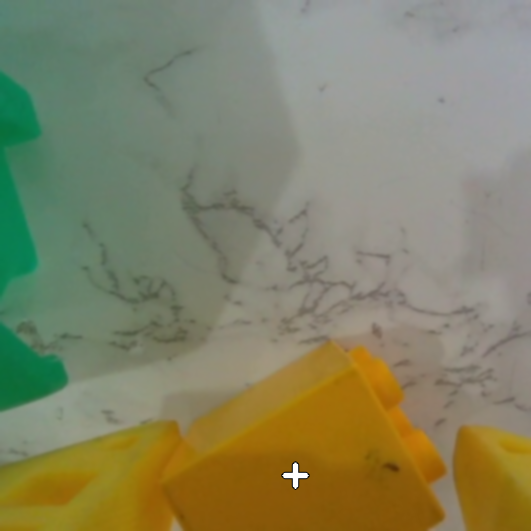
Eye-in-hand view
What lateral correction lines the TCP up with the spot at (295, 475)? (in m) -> left: 0.004 m
